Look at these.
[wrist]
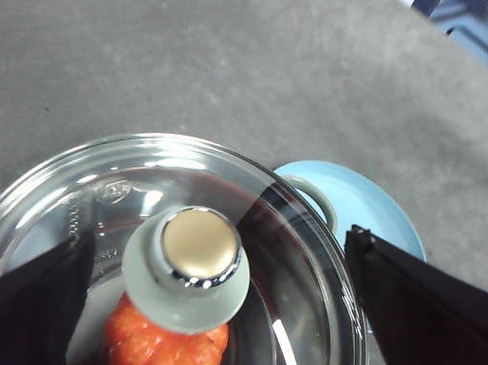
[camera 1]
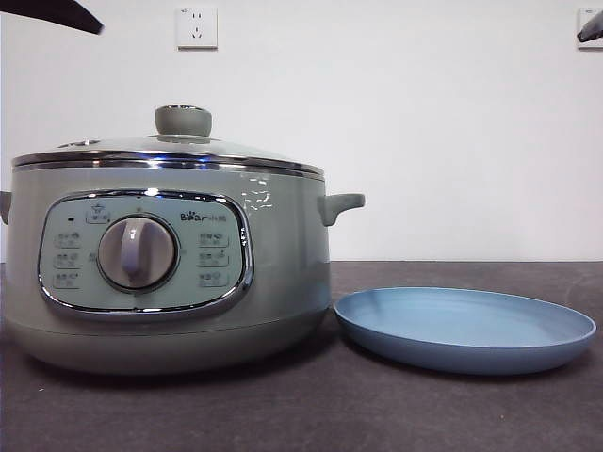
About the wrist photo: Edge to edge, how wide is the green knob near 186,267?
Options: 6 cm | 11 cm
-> 6 cm
